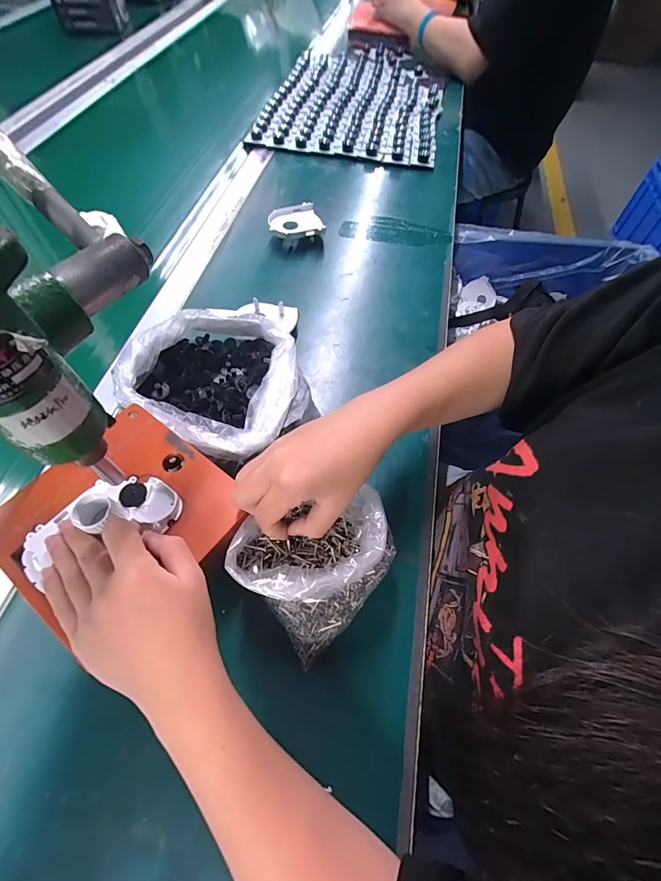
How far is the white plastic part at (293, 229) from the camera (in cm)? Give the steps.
Endpoints: (271, 233), (319, 216)
True span ~ 7.7 cm
Span in the image = sqrt((319 - 271)**2 + (233 - 216)**2) = 51 px
Focal length ~ 380 px
Depth = focal length * true span / span in the image = 380 * 7.7 / 51 = 57.4 cm
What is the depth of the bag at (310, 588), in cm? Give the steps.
Endpoints: (249, 591), (374, 489)
True span ~ 12.8 cm
Span in the image = sqrt((374 - 249)**2 + (591 - 489)**2) = 161 px
Depth = focal length * true span / span in the image = 380 * 12.8 / 161 = 30.2 cm
